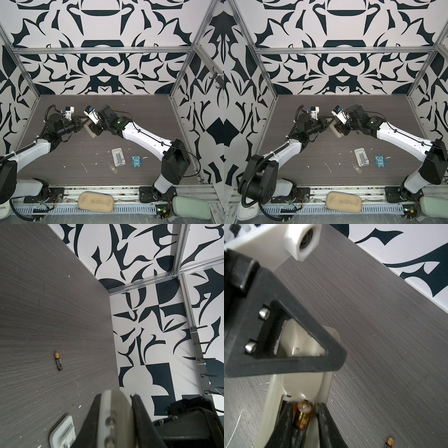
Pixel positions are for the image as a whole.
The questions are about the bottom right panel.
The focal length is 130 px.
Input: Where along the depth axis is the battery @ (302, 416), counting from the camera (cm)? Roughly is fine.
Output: 9 cm
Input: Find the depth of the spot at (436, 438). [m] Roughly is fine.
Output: 0.30 m
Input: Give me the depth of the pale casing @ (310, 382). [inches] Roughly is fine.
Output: 4 in
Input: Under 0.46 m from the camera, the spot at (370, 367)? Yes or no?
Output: yes
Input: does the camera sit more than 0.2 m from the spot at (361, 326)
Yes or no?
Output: yes
